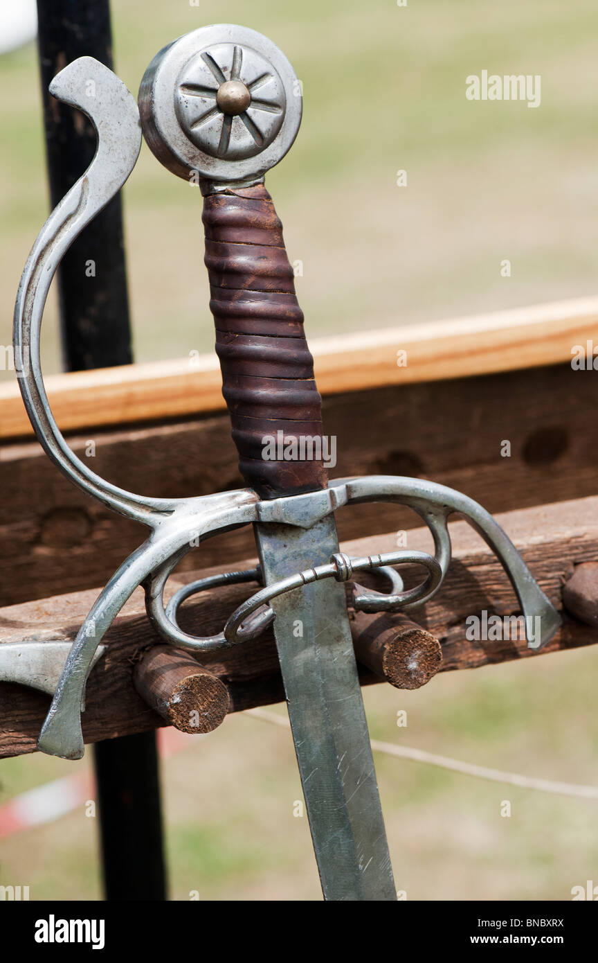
Input: Need the swept hilt loop at (261, 598)'s length. No need to be exact. Don't use digits.
Output: ten centimetres
Input: Grasp planning: width of the wooden peg at (182, 689)? No need to be exact. Don't use digits.
Output: two centimetres
Input: What distance is the sword hilt at (246, 255) from the camera at? No need to be exact. Don't use digits.
Output: fifty-seven centimetres
